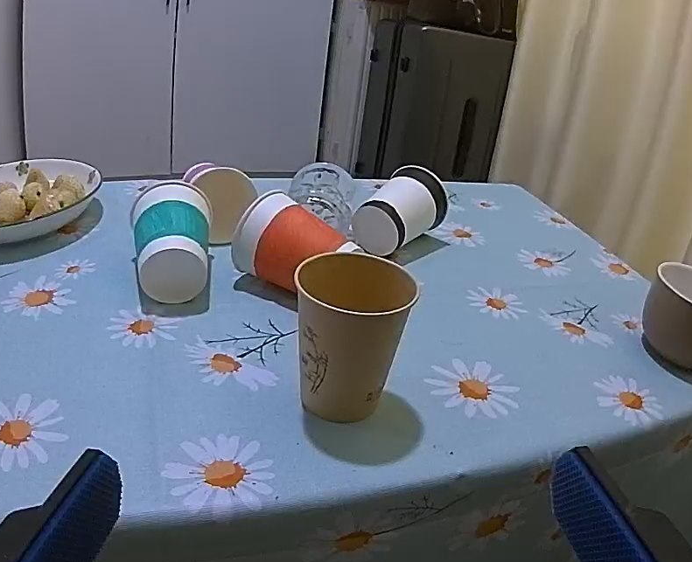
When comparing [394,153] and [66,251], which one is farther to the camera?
[394,153]

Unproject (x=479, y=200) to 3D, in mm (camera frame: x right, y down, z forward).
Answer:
(186, -113, 732)

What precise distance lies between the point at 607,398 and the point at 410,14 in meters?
1.312

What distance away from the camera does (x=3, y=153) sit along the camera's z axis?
136.3 centimetres

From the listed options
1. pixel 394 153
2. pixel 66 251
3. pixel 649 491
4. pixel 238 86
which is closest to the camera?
pixel 649 491

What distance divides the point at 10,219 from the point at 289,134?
1.396 metres

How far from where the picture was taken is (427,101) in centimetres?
135.3

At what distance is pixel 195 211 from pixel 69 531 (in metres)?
0.379

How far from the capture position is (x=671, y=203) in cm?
102.3

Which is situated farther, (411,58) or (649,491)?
(411,58)

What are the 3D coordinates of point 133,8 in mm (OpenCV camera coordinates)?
(-647, -847, 1422)

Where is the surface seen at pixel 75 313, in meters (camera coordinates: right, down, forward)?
(-0.212, 0.024, 0.387)

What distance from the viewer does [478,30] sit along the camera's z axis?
4.263 ft

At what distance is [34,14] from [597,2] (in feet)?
5.206

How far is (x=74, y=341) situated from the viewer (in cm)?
35.8

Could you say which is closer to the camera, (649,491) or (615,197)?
(649,491)

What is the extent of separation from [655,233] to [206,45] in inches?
54.65

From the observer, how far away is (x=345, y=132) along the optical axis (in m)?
1.707

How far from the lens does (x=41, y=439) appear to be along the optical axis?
27.3 cm

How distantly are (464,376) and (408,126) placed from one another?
1101 millimetres

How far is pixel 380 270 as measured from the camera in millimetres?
331

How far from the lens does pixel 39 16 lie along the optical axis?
1327mm

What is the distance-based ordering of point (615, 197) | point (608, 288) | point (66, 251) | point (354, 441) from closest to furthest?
point (354, 441), point (66, 251), point (608, 288), point (615, 197)
